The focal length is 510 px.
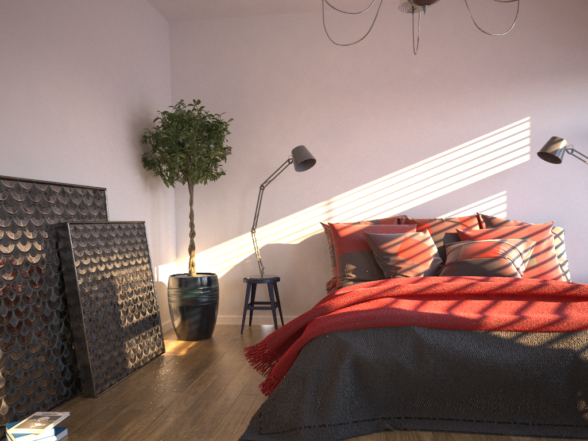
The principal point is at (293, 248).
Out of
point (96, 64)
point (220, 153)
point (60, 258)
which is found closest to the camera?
point (60, 258)

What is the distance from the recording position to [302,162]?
4251 millimetres

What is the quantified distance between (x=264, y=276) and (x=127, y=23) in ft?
7.73

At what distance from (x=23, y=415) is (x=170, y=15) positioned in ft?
12.1

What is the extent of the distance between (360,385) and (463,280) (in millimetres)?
1023

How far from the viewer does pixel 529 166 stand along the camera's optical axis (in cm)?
449

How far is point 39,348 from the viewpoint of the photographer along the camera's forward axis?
8.77 ft

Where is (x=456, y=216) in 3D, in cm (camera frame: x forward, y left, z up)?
(460, -147, 29)

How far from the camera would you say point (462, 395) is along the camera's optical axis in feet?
7.84

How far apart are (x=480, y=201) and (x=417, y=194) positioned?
558mm

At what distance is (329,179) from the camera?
4738 mm

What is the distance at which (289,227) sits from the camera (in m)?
4.82

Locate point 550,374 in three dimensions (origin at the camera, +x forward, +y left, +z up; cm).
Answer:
(231, -117, -57)

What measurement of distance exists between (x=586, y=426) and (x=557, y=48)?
3429 millimetres

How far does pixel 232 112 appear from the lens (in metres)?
4.83

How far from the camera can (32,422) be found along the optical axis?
91.2 inches

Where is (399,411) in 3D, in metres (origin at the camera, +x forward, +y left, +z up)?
(2.44, -0.51, -0.78)

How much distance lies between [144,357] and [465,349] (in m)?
2.24

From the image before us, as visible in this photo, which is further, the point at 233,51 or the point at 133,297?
the point at 233,51

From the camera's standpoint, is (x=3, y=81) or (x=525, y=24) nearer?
(x=3, y=81)

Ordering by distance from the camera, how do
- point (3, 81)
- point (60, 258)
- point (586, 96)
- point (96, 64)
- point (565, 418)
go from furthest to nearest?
point (586, 96) > point (96, 64) > point (60, 258) > point (3, 81) > point (565, 418)

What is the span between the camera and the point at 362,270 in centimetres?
396

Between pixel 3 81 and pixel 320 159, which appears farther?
pixel 320 159
